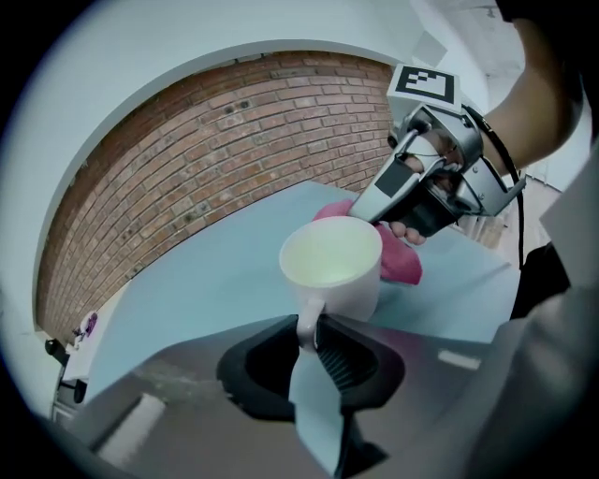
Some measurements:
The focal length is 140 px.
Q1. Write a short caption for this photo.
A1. Gripper holding a white mug near a pink cloth

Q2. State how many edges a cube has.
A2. A cube has twelve edges.

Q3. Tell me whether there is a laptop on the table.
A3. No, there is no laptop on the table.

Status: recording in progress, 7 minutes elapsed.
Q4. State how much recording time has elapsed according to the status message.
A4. 7 minutes

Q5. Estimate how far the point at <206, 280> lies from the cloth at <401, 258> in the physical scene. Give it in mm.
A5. 356 millimeters

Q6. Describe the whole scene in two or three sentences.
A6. A black-jawed gripper holds a white mug by its handle above a light blue table. Behind the mug, a person's hand in a metal hand-held device with a square black-and-white marker is at a pink cloth. A curved-looking red brick wall and white surfaces fill the background.

